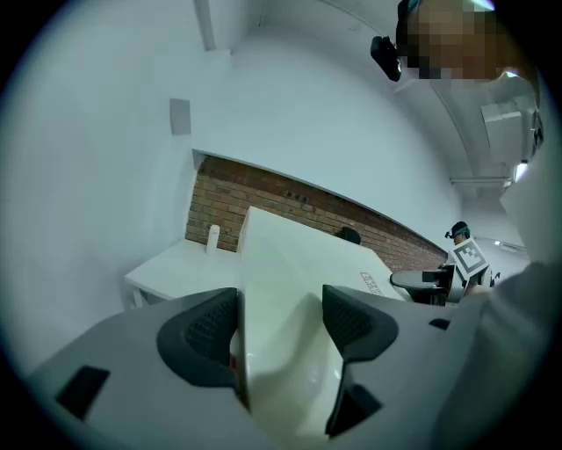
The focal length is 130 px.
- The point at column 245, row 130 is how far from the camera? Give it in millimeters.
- 800 millimeters.
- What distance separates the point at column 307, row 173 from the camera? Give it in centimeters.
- 93.4 centimeters.
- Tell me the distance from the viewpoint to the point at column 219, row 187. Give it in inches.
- 38.7 inches.
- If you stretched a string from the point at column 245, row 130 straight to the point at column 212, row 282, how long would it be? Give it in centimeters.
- 98.9 centimeters.
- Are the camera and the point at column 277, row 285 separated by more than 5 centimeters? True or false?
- True.
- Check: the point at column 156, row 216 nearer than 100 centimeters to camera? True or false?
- True.
